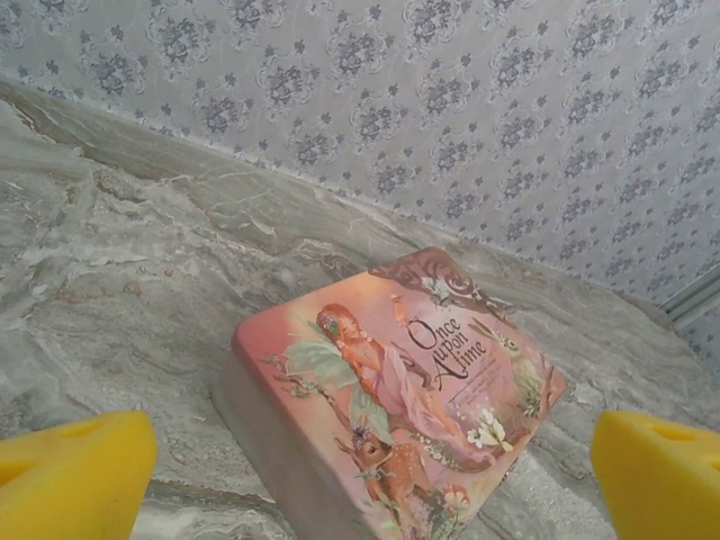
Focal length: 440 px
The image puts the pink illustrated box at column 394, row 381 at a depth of thirty centimetres.
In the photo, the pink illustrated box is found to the right of the gripper.
